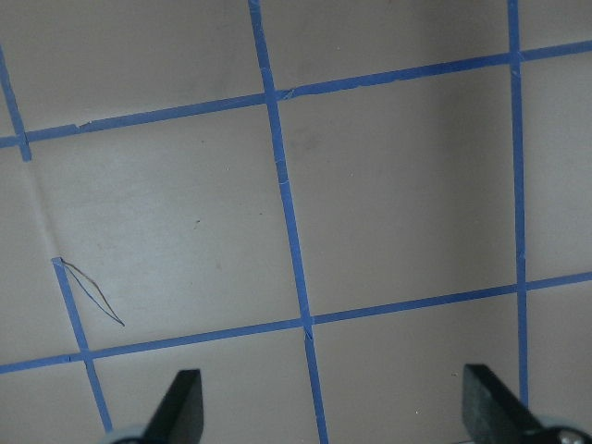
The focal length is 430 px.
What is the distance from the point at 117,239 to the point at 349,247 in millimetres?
242

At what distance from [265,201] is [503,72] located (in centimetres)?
26.5

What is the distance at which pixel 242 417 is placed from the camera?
502 mm

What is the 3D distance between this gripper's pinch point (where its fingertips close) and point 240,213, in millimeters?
299

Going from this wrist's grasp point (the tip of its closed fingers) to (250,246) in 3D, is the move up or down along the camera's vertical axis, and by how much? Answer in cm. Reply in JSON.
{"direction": "up", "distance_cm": 3.2}

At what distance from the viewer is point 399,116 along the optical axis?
0.42m

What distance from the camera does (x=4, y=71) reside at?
403 millimetres

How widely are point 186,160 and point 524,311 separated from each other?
40.1cm

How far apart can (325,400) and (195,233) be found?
0.800 feet

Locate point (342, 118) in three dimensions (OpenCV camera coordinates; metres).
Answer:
(0.044, -0.102, 0.423)

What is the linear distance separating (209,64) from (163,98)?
2.18 inches

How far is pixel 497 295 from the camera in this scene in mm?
474

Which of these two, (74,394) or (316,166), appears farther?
(74,394)

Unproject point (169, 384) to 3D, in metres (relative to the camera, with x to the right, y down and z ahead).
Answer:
(-0.146, 0.184, 0.488)

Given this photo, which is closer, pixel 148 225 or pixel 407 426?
pixel 148 225

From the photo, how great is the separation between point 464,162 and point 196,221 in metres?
0.28

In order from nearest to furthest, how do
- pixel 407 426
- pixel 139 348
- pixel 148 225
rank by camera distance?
pixel 148 225, pixel 139 348, pixel 407 426

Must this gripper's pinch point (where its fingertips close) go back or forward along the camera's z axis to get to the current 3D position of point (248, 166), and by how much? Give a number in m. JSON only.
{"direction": "forward", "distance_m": 0.271}

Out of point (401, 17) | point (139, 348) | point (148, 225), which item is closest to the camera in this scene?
point (401, 17)

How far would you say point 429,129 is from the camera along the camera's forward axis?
428mm

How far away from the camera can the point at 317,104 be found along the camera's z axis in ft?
1.38

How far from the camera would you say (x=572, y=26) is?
0.41 meters

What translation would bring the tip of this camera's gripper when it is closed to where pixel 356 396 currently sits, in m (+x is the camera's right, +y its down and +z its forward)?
(0.056, 0.145, 0.339)

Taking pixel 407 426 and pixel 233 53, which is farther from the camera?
pixel 407 426

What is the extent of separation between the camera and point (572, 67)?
41.8 centimetres

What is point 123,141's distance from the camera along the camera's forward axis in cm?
42.2

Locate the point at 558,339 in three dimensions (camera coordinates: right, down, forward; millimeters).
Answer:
(297, 134, 489)
